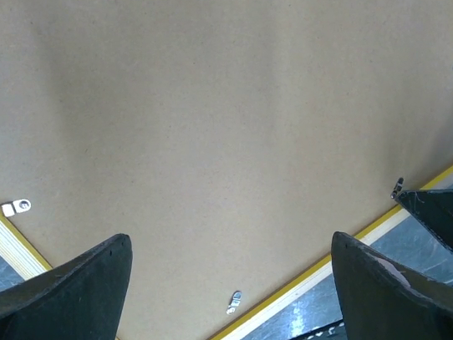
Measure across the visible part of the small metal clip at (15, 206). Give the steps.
True size ≈ 1.8 cm
Edge pixels: (3, 211), (30, 202)
Apparent size = √((30 - 3)² + (211 - 202)²) = 28 px
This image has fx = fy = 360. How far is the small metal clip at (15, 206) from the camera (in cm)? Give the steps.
Distance = focal length · true size / apparent size = 360 · 1.8 / 28 = 23.1 cm
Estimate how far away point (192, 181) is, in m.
0.285
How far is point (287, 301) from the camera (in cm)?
36.7
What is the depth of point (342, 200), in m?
0.356
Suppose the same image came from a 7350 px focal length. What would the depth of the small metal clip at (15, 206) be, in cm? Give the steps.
Distance = focal length · true size / apparent size = 7350 · 1.8 / 28 = 472.5 cm
